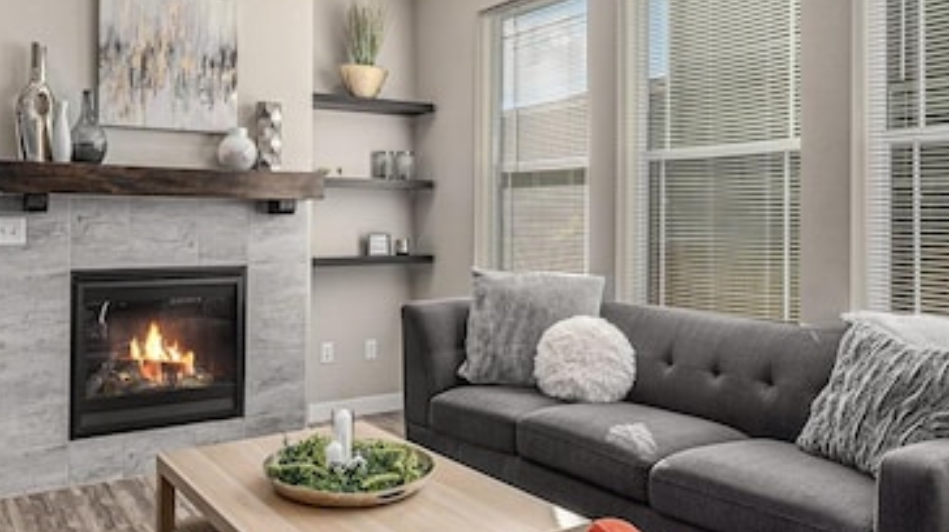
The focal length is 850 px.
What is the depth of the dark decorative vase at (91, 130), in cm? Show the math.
Endpoints: (87, 88), (90, 163)
Actual size ≈ 33.1 cm
Apparent size = √((90 - 87)² + (163 - 88)²) = 75 px
Distance = focal length × actual size / apparent size = 850 × 33.1 / 75 = 375.1 cm
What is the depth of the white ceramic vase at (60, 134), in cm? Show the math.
Endpoints: (61, 98), (61, 162)
Actual size ≈ 27.1 cm
Apparent size = 162 - 98 = 64 px
Distance = focal length × actual size / apparent size = 850 × 27.1 / 64 = 359.9 cm
